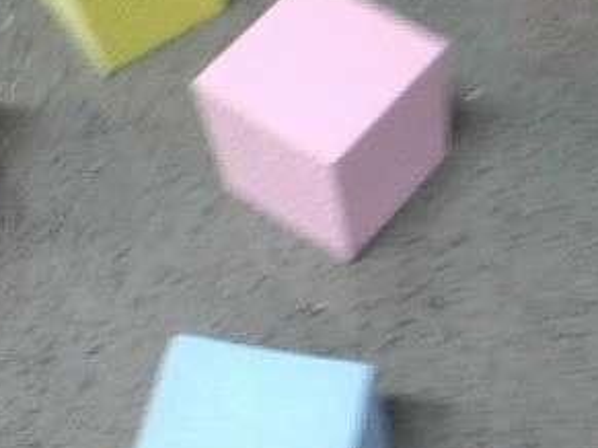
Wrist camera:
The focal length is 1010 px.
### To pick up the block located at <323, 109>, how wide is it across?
3.2 inches

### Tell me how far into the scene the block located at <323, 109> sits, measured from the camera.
12.8 inches

